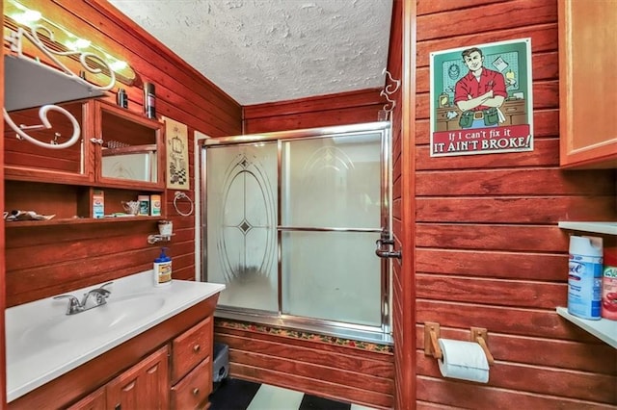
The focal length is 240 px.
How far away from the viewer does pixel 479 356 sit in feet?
2.45

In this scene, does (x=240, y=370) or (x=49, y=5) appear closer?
(x=49, y=5)

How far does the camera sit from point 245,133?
8.91 feet

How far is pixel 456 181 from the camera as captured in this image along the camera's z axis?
81cm

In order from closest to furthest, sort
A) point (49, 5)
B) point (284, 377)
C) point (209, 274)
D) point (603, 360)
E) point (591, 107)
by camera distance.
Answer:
point (591, 107)
point (603, 360)
point (49, 5)
point (284, 377)
point (209, 274)

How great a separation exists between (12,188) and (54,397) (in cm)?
82

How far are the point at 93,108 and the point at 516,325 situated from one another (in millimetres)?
1961

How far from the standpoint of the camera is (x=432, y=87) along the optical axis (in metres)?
0.83

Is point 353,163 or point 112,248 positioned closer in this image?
point 112,248

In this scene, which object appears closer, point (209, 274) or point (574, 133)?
point (574, 133)

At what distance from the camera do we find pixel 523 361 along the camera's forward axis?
2.56ft

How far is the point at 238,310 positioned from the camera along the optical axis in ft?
6.75

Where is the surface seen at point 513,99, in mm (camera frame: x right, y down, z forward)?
(638, -329, 762)

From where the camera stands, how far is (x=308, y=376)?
5.71 ft

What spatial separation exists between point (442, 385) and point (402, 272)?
1.29 ft

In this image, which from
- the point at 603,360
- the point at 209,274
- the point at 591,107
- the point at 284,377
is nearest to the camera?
the point at 591,107

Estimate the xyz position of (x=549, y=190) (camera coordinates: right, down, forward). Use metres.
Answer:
(0.74, -0.05, 0.75)

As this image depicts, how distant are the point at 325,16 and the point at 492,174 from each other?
1.27 m

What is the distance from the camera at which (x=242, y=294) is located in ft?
7.22

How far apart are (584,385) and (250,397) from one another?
1.73 meters

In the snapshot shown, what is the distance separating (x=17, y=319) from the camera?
1013 mm

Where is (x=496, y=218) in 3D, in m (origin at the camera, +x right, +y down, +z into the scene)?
(0.61, 0.04, 0.79)

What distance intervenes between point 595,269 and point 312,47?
179cm
